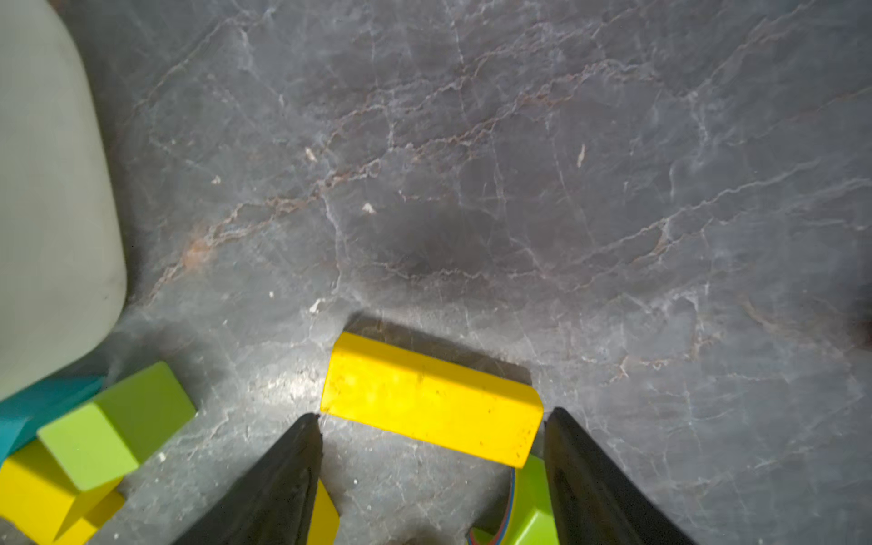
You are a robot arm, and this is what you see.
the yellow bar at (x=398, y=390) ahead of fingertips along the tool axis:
3 centimetres
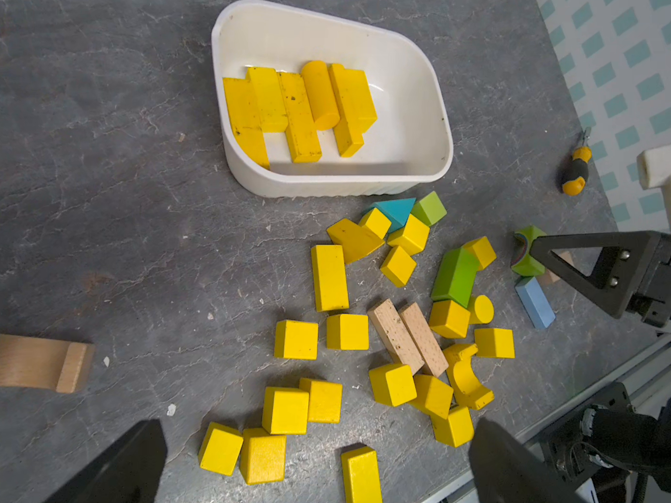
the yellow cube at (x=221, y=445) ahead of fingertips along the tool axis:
9 centimetres
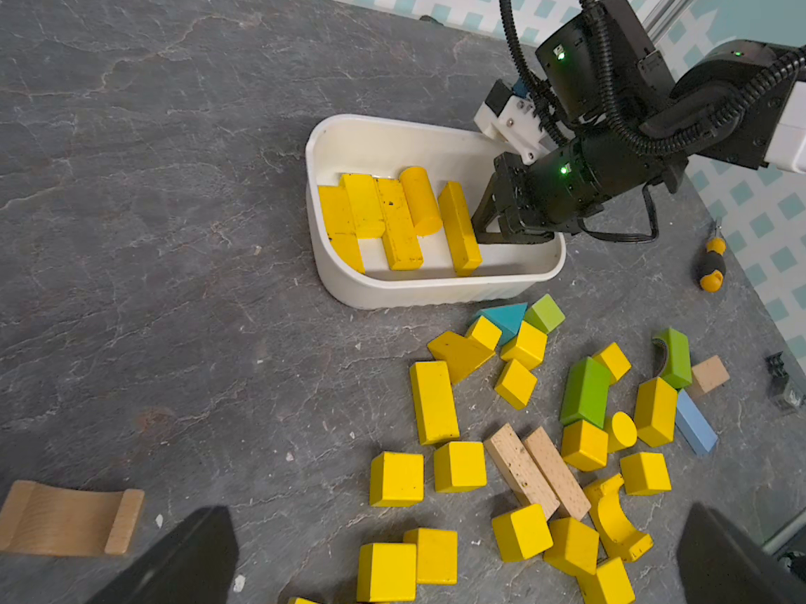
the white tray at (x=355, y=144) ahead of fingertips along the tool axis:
36 centimetres
